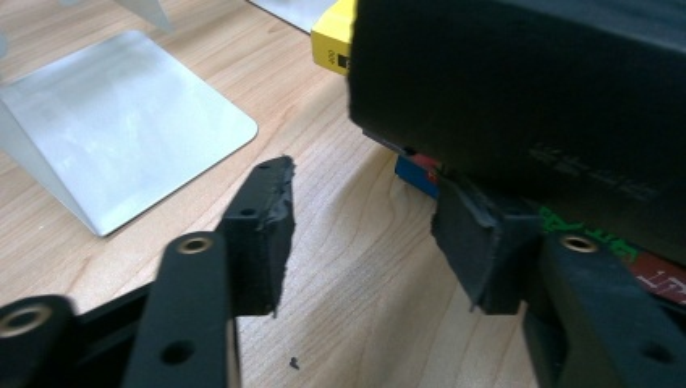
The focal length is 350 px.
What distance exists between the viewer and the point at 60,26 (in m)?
0.23

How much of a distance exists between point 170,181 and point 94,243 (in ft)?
0.12

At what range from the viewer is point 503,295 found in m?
0.07

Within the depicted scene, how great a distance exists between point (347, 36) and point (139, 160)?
115 mm

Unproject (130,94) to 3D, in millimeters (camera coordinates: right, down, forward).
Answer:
(-116, -54, 190)

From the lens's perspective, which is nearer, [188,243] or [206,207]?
[188,243]

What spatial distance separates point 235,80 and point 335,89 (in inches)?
2.27

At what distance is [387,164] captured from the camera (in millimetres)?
162

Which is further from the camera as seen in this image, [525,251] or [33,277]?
[33,277]

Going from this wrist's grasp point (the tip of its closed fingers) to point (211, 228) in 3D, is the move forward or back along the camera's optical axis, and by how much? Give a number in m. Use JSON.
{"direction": "forward", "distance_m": 0.032}

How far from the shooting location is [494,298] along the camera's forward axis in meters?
0.07

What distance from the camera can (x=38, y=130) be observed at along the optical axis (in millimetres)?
175

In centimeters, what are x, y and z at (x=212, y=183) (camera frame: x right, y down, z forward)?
(-5.8, -0.5, 15.7)

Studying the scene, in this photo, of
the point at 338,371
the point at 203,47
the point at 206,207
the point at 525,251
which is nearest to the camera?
the point at 525,251

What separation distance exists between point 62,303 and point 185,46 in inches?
7.86

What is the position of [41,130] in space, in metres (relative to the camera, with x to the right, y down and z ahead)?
(-0.152, -0.032, 0.175)

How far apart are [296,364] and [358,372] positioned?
0.02 meters

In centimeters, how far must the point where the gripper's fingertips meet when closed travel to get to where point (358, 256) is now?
3.3

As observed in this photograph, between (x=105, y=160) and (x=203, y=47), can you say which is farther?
(x=203, y=47)

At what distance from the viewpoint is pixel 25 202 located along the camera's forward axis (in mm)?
151

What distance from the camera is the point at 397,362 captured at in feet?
0.38

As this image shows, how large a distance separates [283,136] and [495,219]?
0.400 ft

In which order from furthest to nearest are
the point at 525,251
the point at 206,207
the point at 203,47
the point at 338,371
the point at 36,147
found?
the point at 203,47, the point at 36,147, the point at 206,207, the point at 338,371, the point at 525,251

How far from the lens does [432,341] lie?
118 mm

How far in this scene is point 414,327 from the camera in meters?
0.12

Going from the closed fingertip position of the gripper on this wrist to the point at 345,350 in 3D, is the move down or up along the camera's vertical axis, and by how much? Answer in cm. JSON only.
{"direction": "down", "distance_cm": 5.0}

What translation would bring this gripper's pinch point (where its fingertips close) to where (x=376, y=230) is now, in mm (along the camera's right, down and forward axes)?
(4, 13, 31)
